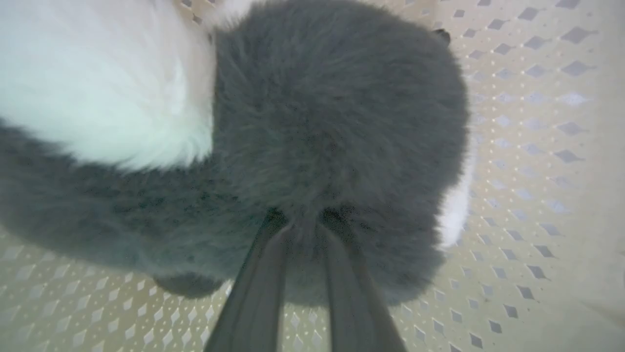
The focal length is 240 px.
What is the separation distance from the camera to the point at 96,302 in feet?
0.470

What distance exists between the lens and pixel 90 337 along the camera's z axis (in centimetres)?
13.2

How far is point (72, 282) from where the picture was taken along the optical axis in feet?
0.452

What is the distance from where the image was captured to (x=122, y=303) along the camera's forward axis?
15.5cm

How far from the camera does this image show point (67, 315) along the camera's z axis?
129 mm

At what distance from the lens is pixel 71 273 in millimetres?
139

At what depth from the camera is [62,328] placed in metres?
0.125
